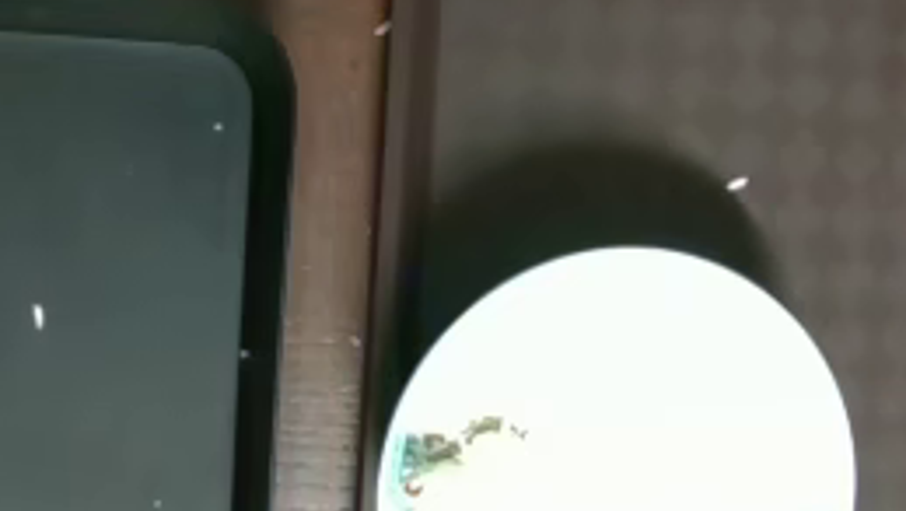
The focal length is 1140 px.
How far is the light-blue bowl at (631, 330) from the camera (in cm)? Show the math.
Actual size ~ 12.0 cm
Opposite edges: (379, 495), (851, 495)
Size in the image = 851 - 379 = 472 px
Distance = focal length * actual size / size in the image = 1140 * 12.0 / 472 = 29.0 cm
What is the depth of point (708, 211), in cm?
32.7
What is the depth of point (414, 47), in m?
0.312
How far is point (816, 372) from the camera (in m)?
0.285
